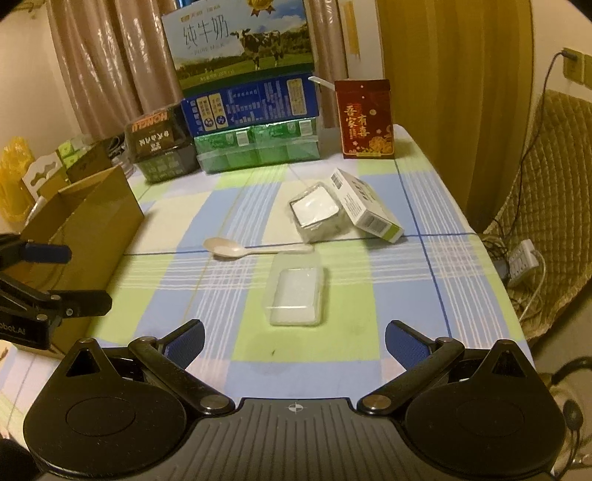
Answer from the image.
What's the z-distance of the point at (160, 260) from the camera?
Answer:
about 40.9 centimetres
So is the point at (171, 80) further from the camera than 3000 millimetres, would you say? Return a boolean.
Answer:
false
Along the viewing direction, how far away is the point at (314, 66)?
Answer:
about 41.4 centimetres
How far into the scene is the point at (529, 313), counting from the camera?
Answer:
about 52.6 centimetres
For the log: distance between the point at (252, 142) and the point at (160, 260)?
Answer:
about 30.1 centimetres
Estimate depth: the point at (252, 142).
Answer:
about 53.3 centimetres
